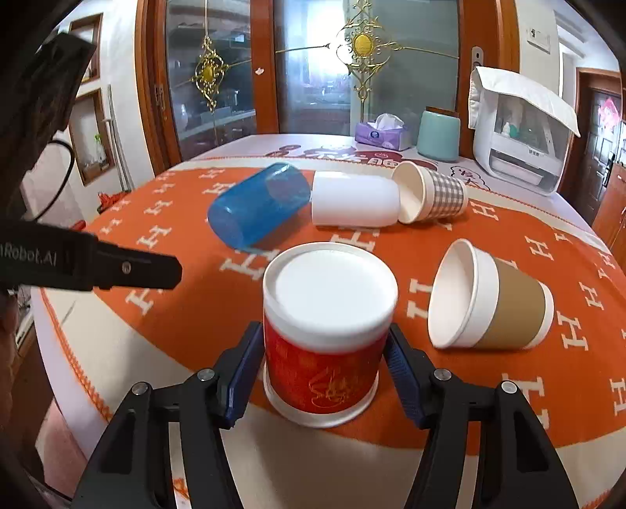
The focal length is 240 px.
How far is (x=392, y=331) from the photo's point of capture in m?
0.103

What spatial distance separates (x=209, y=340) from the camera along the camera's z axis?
16.4 centimetres

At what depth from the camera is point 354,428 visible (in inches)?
4.63

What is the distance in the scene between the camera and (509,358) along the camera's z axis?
0.454 ft

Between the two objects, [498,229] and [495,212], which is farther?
[495,212]

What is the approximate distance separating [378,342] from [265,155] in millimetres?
568

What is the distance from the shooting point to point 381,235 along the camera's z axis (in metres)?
0.260

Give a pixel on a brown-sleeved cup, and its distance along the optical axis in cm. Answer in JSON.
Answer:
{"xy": [493, 305], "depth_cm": 11.2}

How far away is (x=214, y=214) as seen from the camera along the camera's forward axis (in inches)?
8.93

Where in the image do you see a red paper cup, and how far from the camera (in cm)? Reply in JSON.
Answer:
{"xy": [325, 360], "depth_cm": 8.2}

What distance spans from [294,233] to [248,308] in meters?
0.111

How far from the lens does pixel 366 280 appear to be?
9.5 centimetres

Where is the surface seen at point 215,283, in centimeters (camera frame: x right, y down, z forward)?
(-10.2, 1.3, 21.0)

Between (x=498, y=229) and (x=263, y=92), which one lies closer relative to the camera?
(x=498, y=229)

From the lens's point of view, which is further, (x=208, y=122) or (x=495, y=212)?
(x=208, y=122)

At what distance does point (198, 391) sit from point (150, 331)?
0.151 meters

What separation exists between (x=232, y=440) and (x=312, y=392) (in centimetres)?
7.1

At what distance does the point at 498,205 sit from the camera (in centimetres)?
33.7

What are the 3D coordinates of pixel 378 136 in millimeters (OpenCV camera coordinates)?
(147, -358, 563)
